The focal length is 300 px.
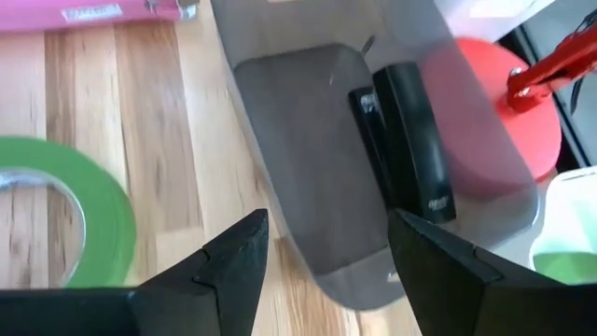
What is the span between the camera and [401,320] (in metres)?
0.21

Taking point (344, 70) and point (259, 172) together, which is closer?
point (259, 172)

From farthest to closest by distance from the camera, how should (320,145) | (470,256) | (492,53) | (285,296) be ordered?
(492,53) → (320,145) → (285,296) → (470,256)

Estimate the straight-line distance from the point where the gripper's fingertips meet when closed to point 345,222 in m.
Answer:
0.12

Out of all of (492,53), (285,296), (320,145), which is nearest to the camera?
(285,296)

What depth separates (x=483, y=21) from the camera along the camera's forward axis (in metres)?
0.26

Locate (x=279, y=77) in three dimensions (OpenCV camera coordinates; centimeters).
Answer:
(-2.1, -7.4, 24.6)

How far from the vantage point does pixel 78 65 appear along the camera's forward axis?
21.5cm

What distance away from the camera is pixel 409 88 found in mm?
203

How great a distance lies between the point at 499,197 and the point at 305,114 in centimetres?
14.6

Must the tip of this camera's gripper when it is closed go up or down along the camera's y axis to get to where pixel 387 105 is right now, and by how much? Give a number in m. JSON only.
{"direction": "up", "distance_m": 0.062}

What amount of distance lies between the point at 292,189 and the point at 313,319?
0.09 meters

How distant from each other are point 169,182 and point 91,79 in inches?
3.74

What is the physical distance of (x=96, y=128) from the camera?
20.6cm

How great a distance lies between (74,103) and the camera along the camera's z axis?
207mm

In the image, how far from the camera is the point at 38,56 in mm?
210

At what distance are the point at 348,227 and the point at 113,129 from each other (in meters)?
0.18

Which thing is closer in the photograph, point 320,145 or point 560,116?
point 320,145

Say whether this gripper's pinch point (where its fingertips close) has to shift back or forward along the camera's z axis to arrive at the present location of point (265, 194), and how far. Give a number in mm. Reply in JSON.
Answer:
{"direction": "forward", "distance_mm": 109}

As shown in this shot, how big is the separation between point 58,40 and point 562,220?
43.0cm

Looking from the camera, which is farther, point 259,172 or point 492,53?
point 492,53

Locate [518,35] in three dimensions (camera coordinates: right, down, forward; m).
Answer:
(0.213, -0.132, 0.298)

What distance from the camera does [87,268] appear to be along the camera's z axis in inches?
6.38

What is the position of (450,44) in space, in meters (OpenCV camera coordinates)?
(0.093, -0.079, 0.191)

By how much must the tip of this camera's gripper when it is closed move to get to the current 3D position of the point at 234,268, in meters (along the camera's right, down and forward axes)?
(-0.027, 0.004, -0.040)

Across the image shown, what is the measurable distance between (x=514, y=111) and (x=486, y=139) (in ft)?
0.33

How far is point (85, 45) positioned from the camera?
0.721 ft
